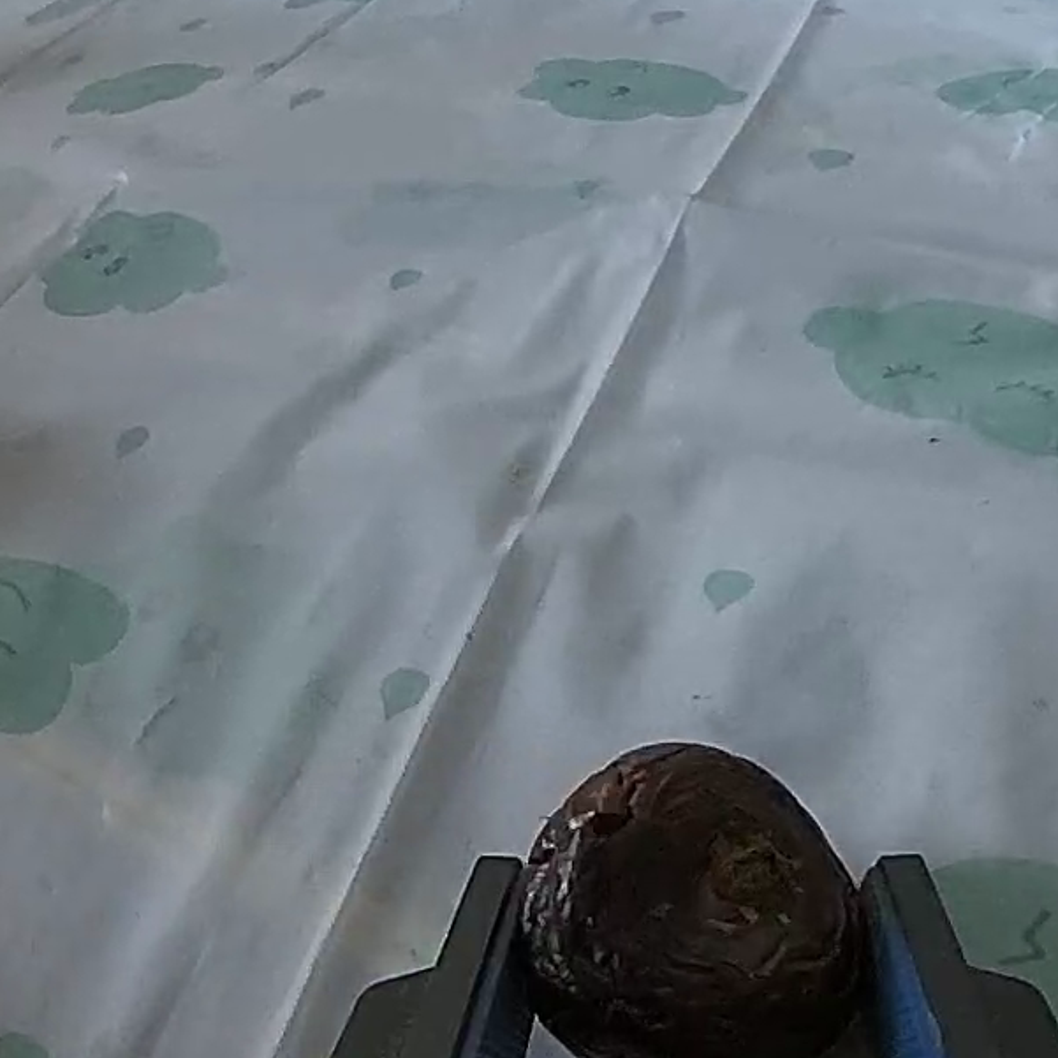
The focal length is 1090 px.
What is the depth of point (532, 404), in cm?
18.9
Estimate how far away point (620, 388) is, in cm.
19.1
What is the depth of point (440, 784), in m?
0.140
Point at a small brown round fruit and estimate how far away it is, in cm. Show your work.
Position in the image: (696, 955)
Opposite edges: (521, 920), (858, 920)
Size in pixels = 858 - 521 = 337 px
True size ~ 3.4 cm
Depth = focal length * true size / size in pixels = 1090 * 3.4 / 337 = 11.0 cm
